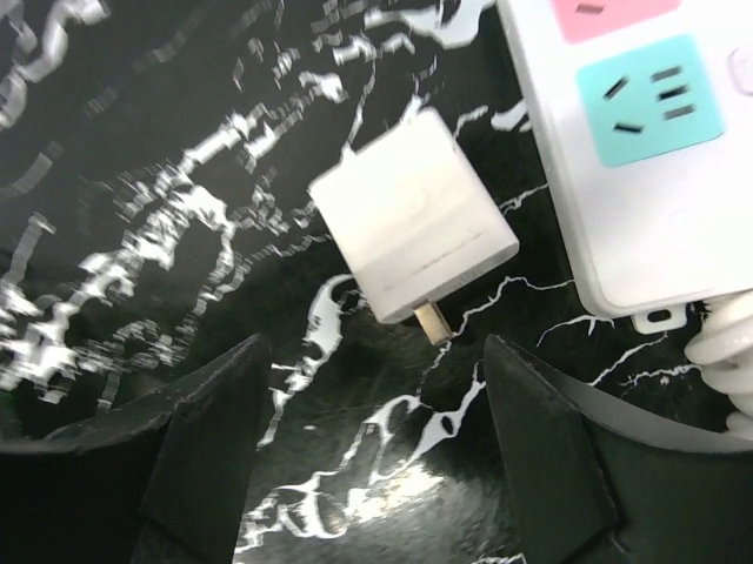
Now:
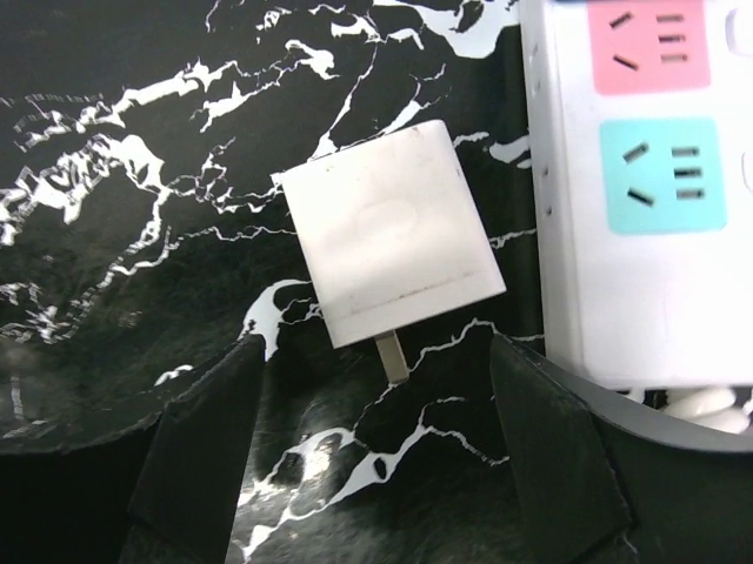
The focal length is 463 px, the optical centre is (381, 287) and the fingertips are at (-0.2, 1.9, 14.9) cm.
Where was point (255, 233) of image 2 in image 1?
[306, 243]
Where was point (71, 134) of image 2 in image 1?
[157, 200]
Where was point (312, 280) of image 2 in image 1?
[351, 270]
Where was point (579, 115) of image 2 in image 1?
[554, 69]
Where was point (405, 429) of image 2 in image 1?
[462, 387]
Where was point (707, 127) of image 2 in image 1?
[686, 44]
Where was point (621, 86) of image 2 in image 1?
[590, 30]
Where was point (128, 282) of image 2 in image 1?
[218, 305]
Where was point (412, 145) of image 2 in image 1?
[410, 134]
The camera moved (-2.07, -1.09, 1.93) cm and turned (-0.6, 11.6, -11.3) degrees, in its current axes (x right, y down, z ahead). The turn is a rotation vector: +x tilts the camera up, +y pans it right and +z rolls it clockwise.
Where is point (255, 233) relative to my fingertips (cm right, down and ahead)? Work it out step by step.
Same point in image 1: (306, 243)
Lens distortion: small
Corrected for the turn = (306, 243) rotated by (0.6, -11.6, 11.3) degrees = (217, 211)
Disparity in x = 217 - 255 = -38 px
Pixels from centre = 217 - 381 = -164 px
Depth = (focal length * move right - pixels from centre * move ahead) / disparity = (463 * (-2.07) - (-164) * 1.93) / (-38) = (-958.41 - (-316.52)) / (-38) = -641.89 / (-38) = 16.9 cm
Right of the camera = (x - centre x) * depth / focal length = (255 - 381) * 16.9 / 463 = -4.6 cm
Down from the camera = (y - centre y) * depth / focal length = (233 - 287) * 16.9 / 463 = -2.0 cm
Offset = (right, down, depth) - fingertips = (-4.6, -2.0, 16.9) - (-0.2, 1.9, 14.9) = (-4.4, -3.9, 2.0) cm
Would the fingertips close on that exact spot? no
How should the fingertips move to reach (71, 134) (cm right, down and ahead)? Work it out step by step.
Same point in image 1: (157, 200)
Lens distortion: small, but there's too little parallax to triangulate reliably
Estimated depth: about 17.6 cm
Right of the camera: about -12.0 cm
Down from the camera: about -5.9 cm
Offset = (right, down, depth) - fingertips = (-12.0, -5.9, 17.6) - (-0.2, 1.9, 14.9) = (-11.8, -7.8, 2.7) cm
Would the fingertips close on that exact spot? no
